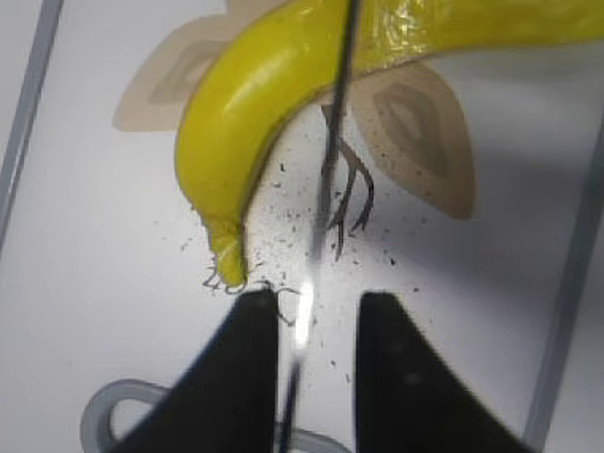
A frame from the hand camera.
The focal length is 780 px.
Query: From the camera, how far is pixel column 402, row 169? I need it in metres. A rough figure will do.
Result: Approximately 0.29 metres.
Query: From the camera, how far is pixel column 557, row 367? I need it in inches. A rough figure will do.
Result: The camera is 12 inches from pixel column 557, row 367.
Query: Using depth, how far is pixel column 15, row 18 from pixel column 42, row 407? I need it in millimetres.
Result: approx 153 millimetres
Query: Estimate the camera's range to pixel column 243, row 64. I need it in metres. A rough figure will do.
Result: Close to 0.26 metres.
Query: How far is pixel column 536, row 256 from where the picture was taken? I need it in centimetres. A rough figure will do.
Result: That's 29 centimetres.
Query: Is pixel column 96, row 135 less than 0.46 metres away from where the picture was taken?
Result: Yep
